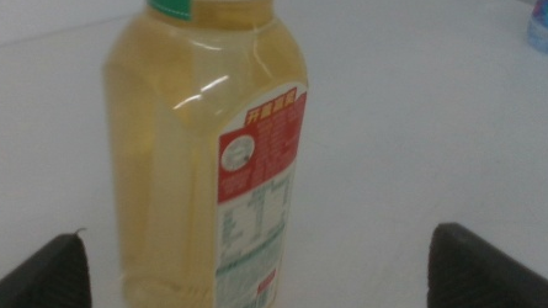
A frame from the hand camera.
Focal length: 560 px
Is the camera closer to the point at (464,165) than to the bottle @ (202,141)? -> no
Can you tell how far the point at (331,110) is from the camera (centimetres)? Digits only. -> 38.1
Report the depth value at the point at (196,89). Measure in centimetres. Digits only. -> 16.1
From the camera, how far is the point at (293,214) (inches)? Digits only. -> 12.0
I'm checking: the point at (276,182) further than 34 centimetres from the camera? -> no
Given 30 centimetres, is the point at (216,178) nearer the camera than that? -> yes
